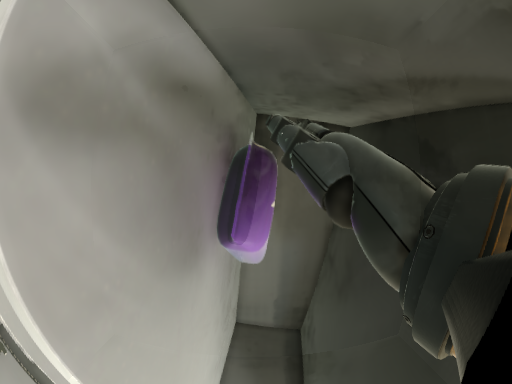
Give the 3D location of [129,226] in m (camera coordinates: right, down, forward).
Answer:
(-0.046, 0.013, 0.067)

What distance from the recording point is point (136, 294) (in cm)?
7.1

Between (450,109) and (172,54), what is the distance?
0.20 metres

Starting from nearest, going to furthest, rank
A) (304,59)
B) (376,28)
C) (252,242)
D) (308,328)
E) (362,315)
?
1. (376,28)
2. (304,59)
3. (252,242)
4. (362,315)
5. (308,328)

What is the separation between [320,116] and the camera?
33.1 cm

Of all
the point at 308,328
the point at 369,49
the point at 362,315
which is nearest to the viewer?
the point at 369,49

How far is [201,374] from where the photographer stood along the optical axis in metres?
0.18

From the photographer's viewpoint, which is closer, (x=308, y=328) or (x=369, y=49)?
(x=369, y=49)

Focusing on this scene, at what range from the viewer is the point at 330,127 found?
0.39 m

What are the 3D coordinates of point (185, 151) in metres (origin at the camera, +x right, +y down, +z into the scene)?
(-0.038, -0.022, 0.109)

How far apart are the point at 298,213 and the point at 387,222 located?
385mm

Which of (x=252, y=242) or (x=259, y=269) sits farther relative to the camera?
(x=259, y=269)

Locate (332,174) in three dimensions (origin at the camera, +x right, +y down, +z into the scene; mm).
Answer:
(33, -8, 86)

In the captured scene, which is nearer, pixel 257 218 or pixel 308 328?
pixel 257 218

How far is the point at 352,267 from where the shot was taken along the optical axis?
0.29 m

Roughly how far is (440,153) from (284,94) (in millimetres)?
174

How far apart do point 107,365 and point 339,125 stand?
45.4cm

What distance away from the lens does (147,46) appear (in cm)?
5.5

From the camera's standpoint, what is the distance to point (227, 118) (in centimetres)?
18.5

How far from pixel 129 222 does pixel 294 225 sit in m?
0.40

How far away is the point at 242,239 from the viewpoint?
17.4cm

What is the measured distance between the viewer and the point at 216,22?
0.08 metres

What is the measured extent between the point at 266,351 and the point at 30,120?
593mm
